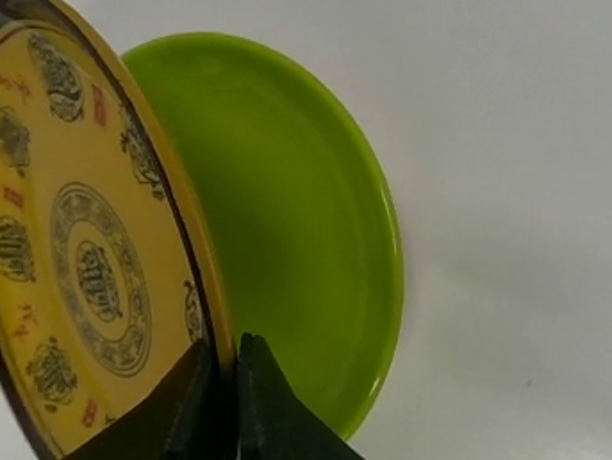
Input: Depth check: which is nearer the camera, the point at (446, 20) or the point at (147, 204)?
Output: The point at (147, 204)
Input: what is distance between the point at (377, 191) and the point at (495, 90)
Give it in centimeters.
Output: Roughly 4.3 cm
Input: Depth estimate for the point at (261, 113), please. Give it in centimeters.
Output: Roughly 22.2 cm
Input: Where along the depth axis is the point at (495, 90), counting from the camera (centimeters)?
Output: Roughly 20.3 cm
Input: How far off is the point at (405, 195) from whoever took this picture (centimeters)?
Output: Roughly 21.5 cm
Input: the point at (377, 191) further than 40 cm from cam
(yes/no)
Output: No
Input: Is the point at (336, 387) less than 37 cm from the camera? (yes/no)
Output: Yes
